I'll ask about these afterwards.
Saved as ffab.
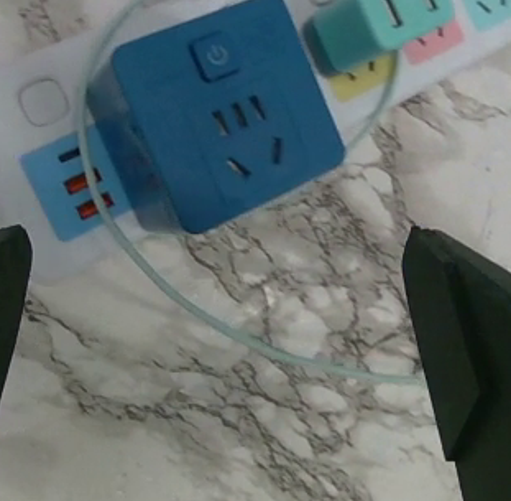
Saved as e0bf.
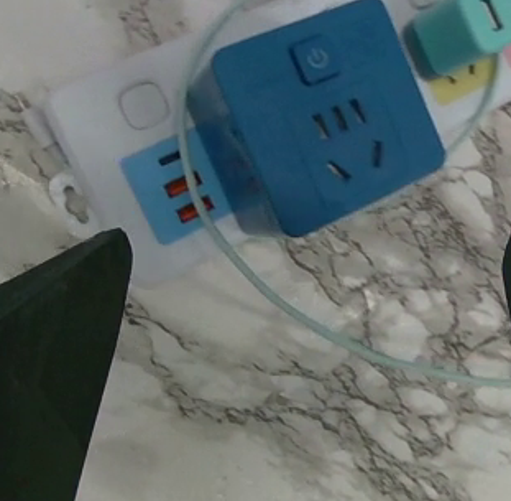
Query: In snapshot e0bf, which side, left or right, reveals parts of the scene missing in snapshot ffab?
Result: left
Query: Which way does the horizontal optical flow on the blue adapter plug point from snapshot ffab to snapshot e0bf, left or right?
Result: right
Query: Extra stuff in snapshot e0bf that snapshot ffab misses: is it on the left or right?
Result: left
